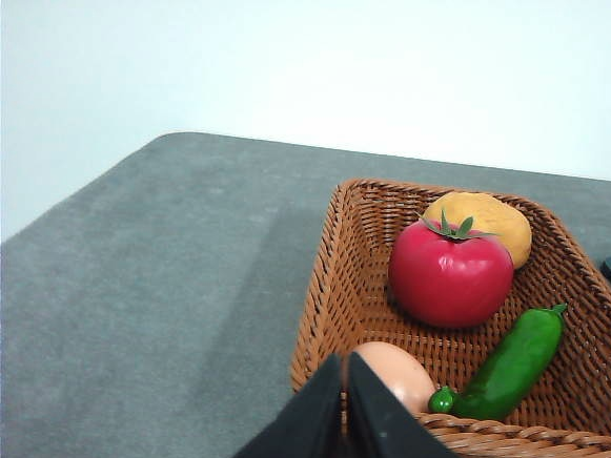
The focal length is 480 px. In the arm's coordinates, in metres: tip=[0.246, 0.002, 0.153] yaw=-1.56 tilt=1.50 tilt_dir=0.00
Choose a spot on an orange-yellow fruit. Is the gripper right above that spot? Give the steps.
Orange-yellow fruit: at (484, 223)
Where the gripper would land: below the picture
Error right in the picture: about 0.117 m
Error up in the picture: about 0.261 m
Picture right, in the arm's axes = (cos(yaw), sin(yaw)) = (cos(-1.56), sin(-1.56)) = (0.011, -1.000)
Picture up, in the arm's axes = (-sin(yaw), cos(yaw)) = (1.000, 0.011)
Move = error right * picture right + error up * picture up = 0.117 * (0.011, -1.000) + 0.261 * (1.000, 0.011) = (0.262, -0.114) m
New position = tip + move = (0.246, 0.002) + (0.262, -0.114) = (0.508, -0.112) m
Length of the move = sqrt(0.262^2 + (-0.114)^2) = 0.286 m
Lined up (within 0.02 m)? 0.286 >= 0.02, so no
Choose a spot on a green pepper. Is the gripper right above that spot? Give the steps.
Green pepper: at (510, 362)
Where the gripper would land: below the picture
Error right in the picture: about 0.107 m
Error up in the picture: about 0.132 m
Picture right, in the arm's axes = (cos(yaw), sin(yaw)) = (cos(-1.56), sin(-1.56)) = (0.011, -1.000)
Picture up, in the arm's axes = (-sin(yaw), cos(yaw)) = (1.000, 0.011)
Move = error right * picture right + error up * picture up = 0.107 * (0.011, -1.000) + 0.132 * (1.000, 0.011) = (0.133, -0.106) m
New position = tip + move = (0.246, 0.002) + (0.133, -0.106) = (0.379, -0.104) m
Length of the move = sqrt(0.133^2 + (-0.106)^2) = 0.170 m
Lined up (within 0.02 m)? 0.170 >= 0.02, so no
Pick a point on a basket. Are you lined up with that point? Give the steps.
Basket: at (337, 275)
Where the gripper would land: below the picture
Error right in the picture: about 0.001 m
Error up in the picture: about 0.181 m
Picture right, in the arm's axes = (cos(yaw), sin(yaw)) = (cos(-1.56), sin(-1.56)) = (0.011, -1.000)
Picture up, in the arm's axes = (-sin(yaw), cos(yaw)) = (1.000, 0.011)
Move = error right * picture right + error up * picture up = 0.001 * (0.011, -1.000) + 0.181 * (1.000, 0.011) = (0.181, 0.001) m
New position = tip + move = (0.246, 0.002) + (0.181, 0.001) = (0.427, 0.003) m
Length of the move = sqrt(0.181^2 + 0.001^2) = 0.181 m
Lined up (within 0.02 m)? 0.181 >= 0.02, so no
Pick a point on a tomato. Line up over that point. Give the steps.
Tomato: at (451, 273)
Where the gripper would land: below the picture
Error right in the picture: about 0.074 m
Error up in the picture: about 0.175 m
Picture right, in the arm's axes = (cos(yaw), sin(yaw)) = (cos(-1.56), sin(-1.56)) = (0.011, -1.000)
Picture up, in the arm's axes = (-sin(yaw), cos(yaw)) = (1.000, 0.011)
Move = error right * picture right + error up * picture up = 0.074 * (0.011, -1.000) + 0.175 * (1.000, 0.011) = (0.176, -0.072) m
New position = tip + move = (0.246, 0.002) + (0.176, -0.072) = (0.422, -0.070) m
Length of the move = sqrt(0.176^2 + (-0.072)^2) = 0.190 m
Already lined up (within 0.02 m)? 0.190 >= 0.02, so no
